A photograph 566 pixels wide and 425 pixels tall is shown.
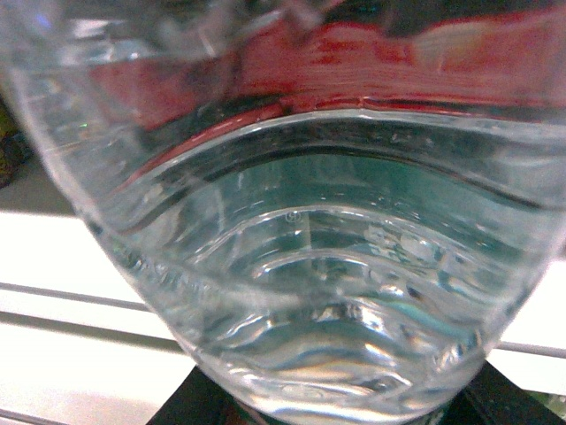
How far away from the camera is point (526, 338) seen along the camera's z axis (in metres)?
0.259

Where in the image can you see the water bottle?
(292, 230)

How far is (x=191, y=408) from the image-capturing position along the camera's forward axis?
0.199 feet

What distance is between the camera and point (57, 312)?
331mm

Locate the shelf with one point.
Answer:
[53,266]

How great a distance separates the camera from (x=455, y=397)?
0.223ft

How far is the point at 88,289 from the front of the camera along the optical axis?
0.333 m

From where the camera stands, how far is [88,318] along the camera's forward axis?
319 mm

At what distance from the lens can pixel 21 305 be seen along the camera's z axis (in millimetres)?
341

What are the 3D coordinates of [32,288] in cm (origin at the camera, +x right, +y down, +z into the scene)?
(-25.4, 6.8, 34.4)

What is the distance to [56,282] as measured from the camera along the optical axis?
1.133ft
